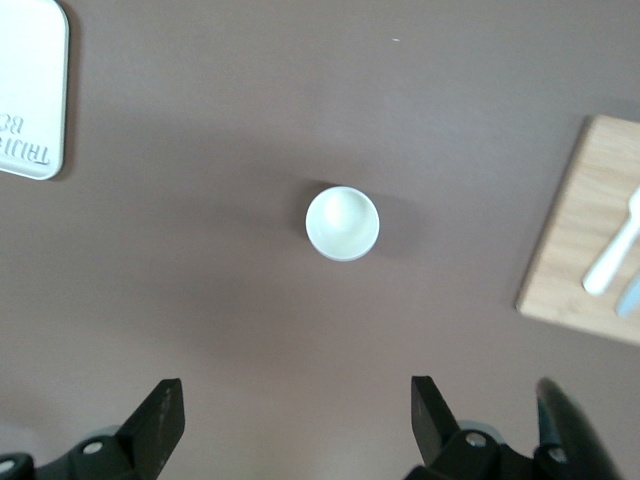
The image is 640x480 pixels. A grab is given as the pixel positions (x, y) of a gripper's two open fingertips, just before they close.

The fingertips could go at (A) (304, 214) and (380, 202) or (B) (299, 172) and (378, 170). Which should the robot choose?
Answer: A

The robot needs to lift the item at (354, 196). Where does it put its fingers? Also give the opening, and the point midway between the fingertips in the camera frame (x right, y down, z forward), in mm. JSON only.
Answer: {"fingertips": [[305, 207], [382, 229]], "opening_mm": 90, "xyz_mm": [24, -26, 434]}

